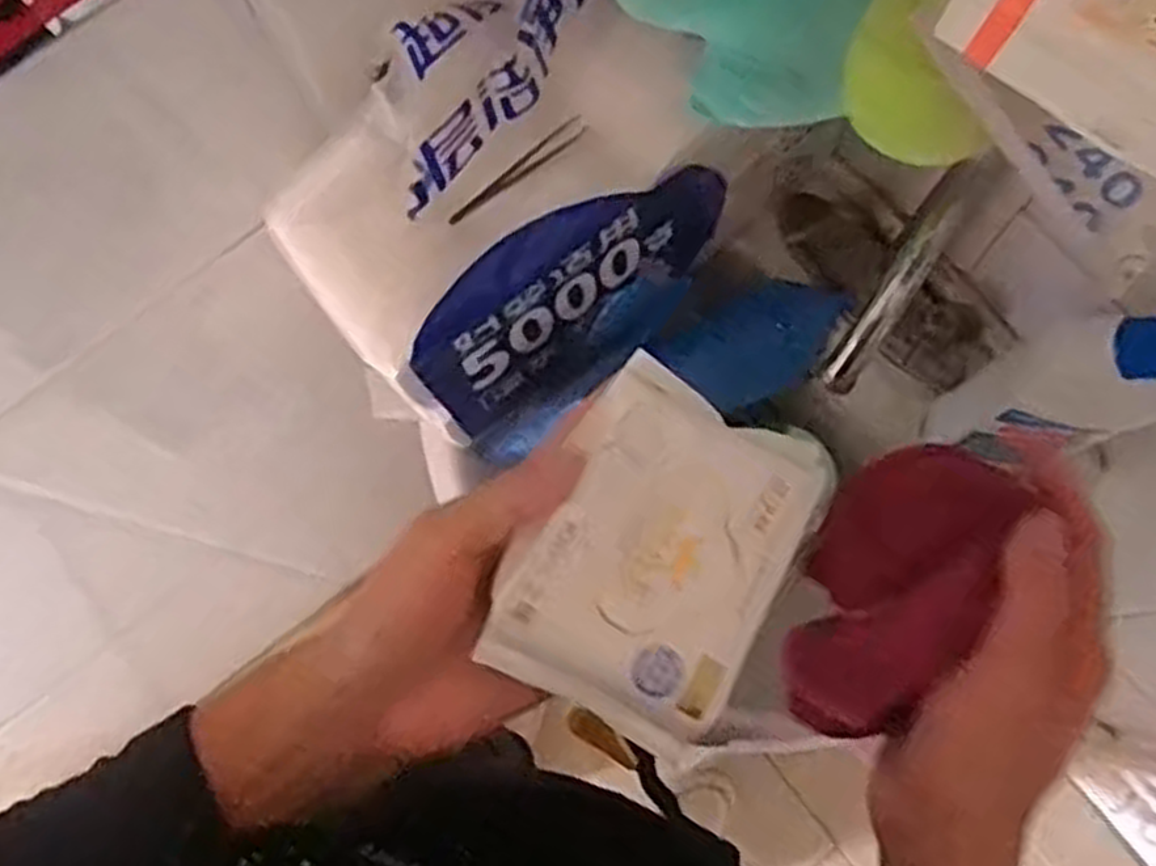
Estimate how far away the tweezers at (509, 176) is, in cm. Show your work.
Edge pixels: (450, 223), (582, 120)
Physical size across the line of sight ≈ 9.1 cm
Size in pixels = sqrt((582 - 450)^2 + (223 - 120)^2) = 167 px
Focal length ≈ 1020 px
Distance = focal length * physical size / size in pixels = 1020 * 9.1 / 167 = 55.6 cm
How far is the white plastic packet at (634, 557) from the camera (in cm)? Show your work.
Edge pixels: (495, 575), (823, 741)
Physical size across the line of sight ≈ 13.4 cm
Size in pixels = sqrt((823 - 495)^2 + (741 - 575)^2) = 368 px
Distance = focal length * physical size / size in pixels = 1020 * 13.4 / 368 = 37.1 cm
